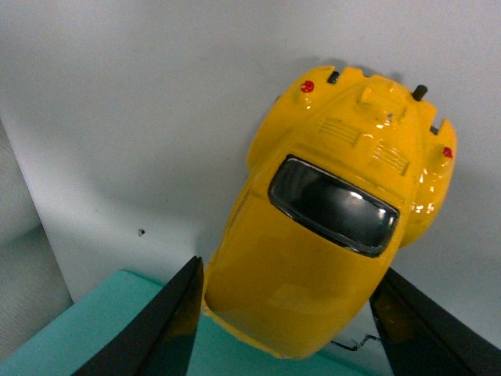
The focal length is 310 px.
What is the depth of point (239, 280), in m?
0.078
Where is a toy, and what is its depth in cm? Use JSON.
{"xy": [350, 164], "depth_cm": 6.6}
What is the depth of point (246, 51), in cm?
9.0
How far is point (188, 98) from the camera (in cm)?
10.5
